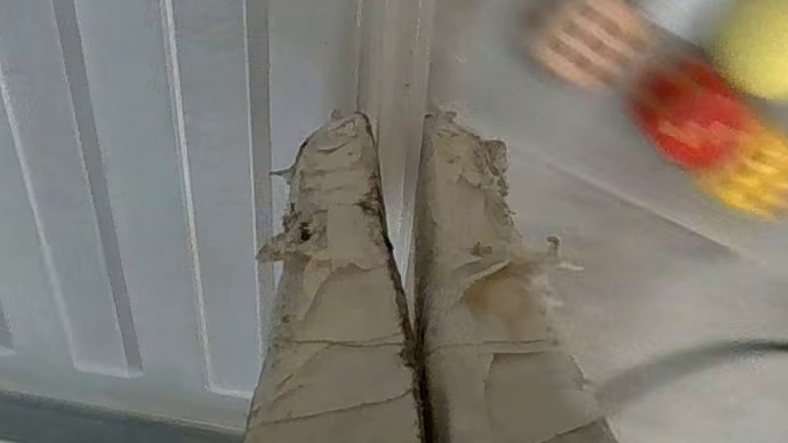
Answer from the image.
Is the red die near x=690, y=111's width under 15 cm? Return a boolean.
true
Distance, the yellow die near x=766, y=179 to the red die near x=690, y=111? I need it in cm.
6.5 cm
